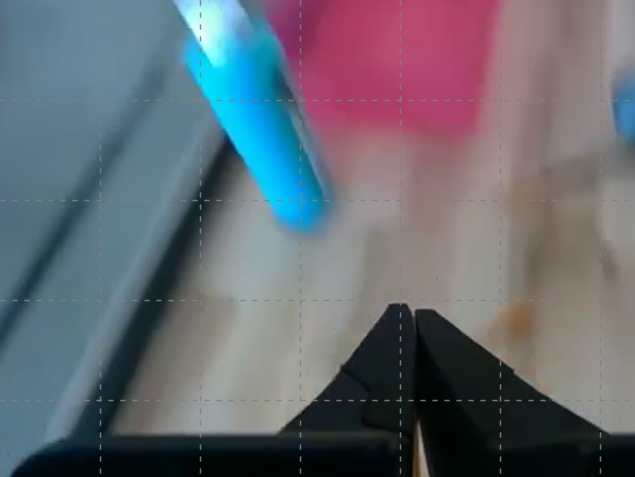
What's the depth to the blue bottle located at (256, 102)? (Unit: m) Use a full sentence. The distance from the camera to the blue bottle located at (256, 102) is 0.273 m.
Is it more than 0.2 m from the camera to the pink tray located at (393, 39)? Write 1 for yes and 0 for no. 1
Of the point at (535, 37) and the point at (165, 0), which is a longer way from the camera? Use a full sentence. Looking at the point at (535, 37) and the point at (165, 0), the one further back is the point at (165, 0).
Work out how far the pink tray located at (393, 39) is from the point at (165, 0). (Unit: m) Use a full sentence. The segment joining the pink tray located at (393, 39) and the point at (165, 0) has a length of 2.062 m.
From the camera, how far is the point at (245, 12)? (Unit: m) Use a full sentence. The depth of the point at (245, 12) is 0.252 m.
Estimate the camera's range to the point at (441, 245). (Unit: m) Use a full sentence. Along the camera's viewing axis, the point at (441, 245) is 0.329 m out.
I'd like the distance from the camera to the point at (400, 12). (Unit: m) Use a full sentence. Along the camera's viewing axis, the point at (400, 12) is 0.459 m out.
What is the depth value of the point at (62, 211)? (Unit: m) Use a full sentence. Measured from the camera, the point at (62, 211) is 1.713 m away.
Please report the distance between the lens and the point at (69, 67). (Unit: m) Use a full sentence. The photo places the point at (69, 67) at a depth of 2.124 m.
